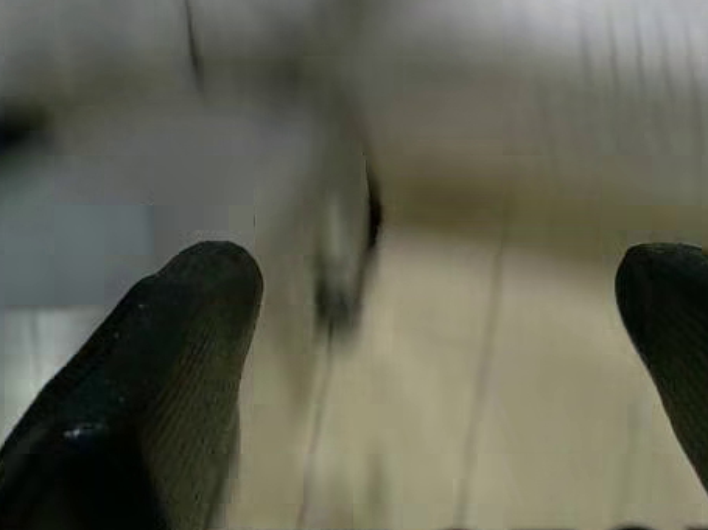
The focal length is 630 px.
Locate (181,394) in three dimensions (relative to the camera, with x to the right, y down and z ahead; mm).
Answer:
(-19, 14, 72)

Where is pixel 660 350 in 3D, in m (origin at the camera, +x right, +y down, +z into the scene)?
(0.045, 0.013, 0.090)

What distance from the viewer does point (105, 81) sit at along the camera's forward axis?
35.9 centimetres

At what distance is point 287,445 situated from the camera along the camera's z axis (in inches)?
30.96

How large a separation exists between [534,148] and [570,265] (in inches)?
14.32

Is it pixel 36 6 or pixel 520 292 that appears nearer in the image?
pixel 36 6

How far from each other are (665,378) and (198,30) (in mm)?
304

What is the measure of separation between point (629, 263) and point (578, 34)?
11.14 inches

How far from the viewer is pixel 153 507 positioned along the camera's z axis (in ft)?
0.224

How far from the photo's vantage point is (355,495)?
0.783m

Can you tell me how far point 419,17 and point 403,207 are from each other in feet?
1.481

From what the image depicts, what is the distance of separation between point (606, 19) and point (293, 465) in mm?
627

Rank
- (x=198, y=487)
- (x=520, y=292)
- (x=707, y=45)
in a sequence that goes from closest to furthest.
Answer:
(x=198, y=487) → (x=707, y=45) → (x=520, y=292)

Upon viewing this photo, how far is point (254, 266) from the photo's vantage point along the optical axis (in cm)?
10.7

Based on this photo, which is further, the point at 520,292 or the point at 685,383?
the point at 520,292

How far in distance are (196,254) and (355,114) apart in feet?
1.214

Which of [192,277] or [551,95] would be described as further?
[551,95]

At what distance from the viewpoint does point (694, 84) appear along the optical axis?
33.8cm

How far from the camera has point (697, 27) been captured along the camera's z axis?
1.074ft

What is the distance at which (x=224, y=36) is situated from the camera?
32.9cm

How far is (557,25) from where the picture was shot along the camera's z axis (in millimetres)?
336

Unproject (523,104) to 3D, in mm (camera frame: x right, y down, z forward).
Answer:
(108, -102, 389)

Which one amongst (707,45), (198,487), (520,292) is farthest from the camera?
(520,292)
